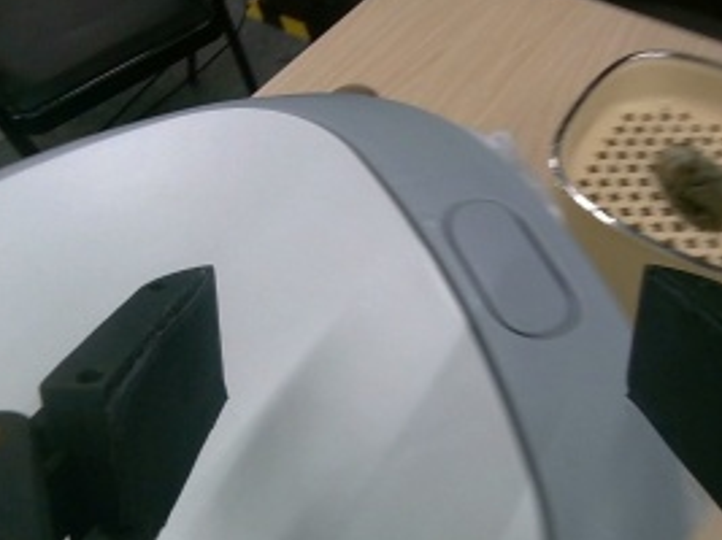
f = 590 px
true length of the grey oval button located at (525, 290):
0.042 m
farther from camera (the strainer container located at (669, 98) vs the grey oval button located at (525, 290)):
the strainer container
